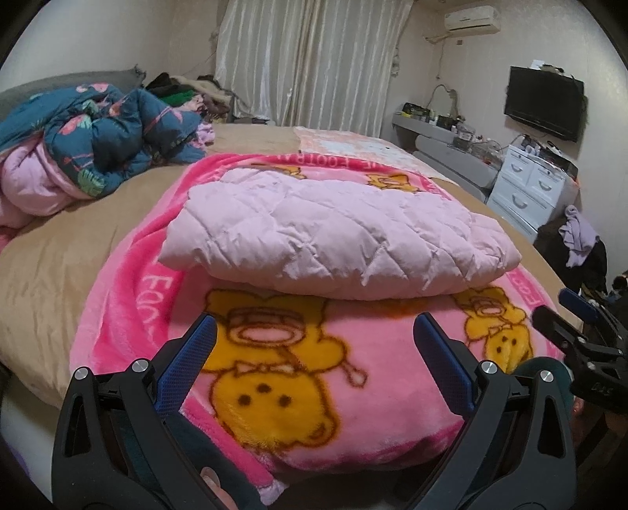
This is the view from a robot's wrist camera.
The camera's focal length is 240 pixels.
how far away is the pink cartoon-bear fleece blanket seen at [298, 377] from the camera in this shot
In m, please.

0.227 m, roughly.

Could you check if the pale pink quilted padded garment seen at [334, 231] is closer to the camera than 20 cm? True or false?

false

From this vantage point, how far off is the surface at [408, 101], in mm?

2594 mm or so.

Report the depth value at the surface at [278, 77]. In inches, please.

It's 86.5 in away.

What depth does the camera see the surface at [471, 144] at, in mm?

1799 mm from the camera.

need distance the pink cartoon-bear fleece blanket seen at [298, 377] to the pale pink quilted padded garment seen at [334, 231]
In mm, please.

It's about 160 mm.

